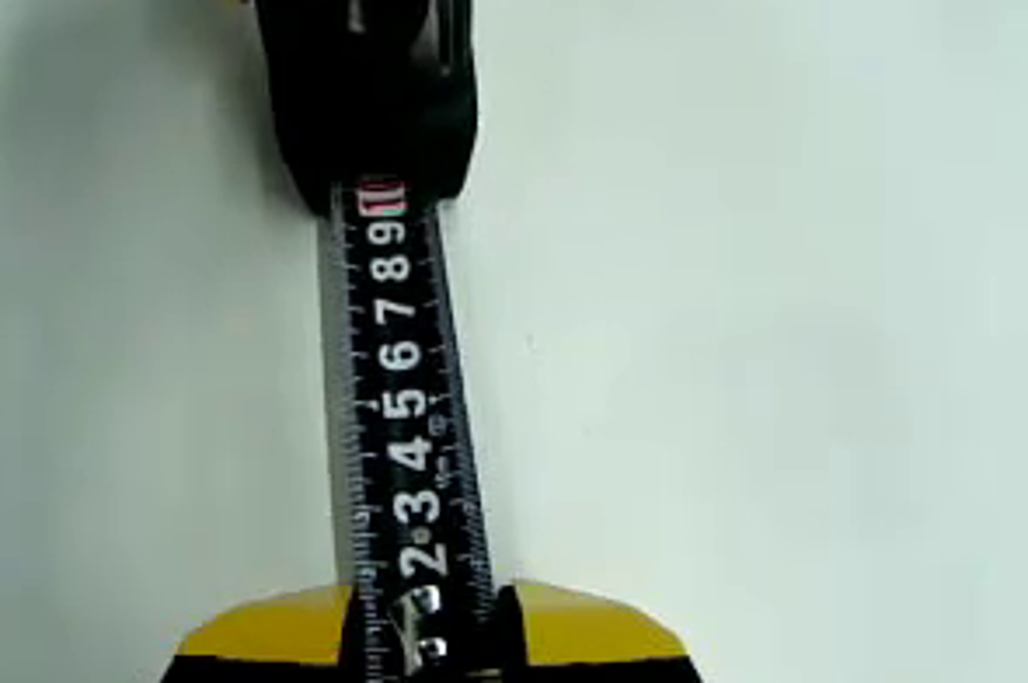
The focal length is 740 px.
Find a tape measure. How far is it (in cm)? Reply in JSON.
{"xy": [402, 412], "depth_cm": 13.3}
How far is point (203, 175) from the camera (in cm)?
18.3
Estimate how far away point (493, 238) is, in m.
0.17
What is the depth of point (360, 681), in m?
0.09
